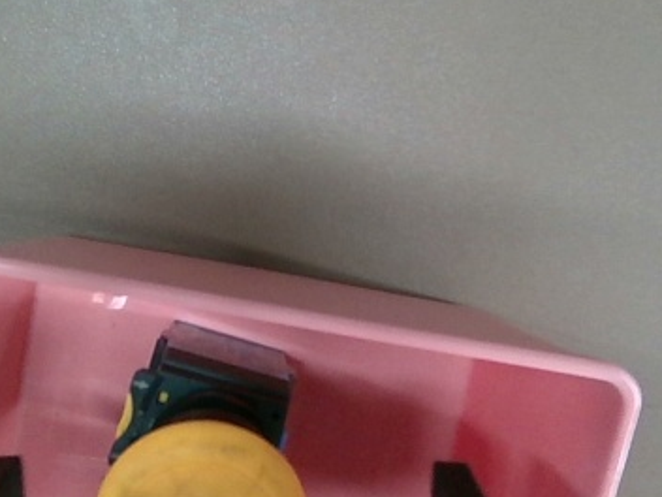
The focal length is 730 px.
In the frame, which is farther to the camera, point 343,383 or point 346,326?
point 343,383

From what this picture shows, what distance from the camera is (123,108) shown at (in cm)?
19.2

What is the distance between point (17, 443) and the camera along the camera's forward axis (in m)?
0.202

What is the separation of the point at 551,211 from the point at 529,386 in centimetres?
5.5

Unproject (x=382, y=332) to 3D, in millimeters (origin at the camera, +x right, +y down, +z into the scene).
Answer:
(10, 16, 142)

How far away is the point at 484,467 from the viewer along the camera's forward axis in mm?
200

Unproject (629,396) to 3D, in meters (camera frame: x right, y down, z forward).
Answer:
(0.059, 0.029, 0.149)

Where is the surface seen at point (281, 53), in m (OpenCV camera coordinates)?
(-0.014, -0.053, 0.195)

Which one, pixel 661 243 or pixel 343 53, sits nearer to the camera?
pixel 343 53

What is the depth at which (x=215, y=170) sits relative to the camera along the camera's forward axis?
0.650 feet

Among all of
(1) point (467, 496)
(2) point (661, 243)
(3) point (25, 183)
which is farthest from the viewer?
(2) point (661, 243)

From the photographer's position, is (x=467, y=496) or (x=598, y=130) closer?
(x=467, y=496)

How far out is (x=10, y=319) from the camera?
0.179 meters

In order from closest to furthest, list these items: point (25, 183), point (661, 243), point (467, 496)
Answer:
point (467, 496) → point (25, 183) → point (661, 243)

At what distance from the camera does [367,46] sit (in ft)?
0.648

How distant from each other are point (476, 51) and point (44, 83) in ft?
0.387

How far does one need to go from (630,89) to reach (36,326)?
17.9 centimetres

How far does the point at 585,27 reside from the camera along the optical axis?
204 mm

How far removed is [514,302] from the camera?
0.708ft

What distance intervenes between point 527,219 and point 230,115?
0.089m

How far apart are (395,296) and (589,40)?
0.090m

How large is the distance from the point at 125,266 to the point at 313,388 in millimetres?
79

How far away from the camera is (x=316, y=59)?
19.6 centimetres
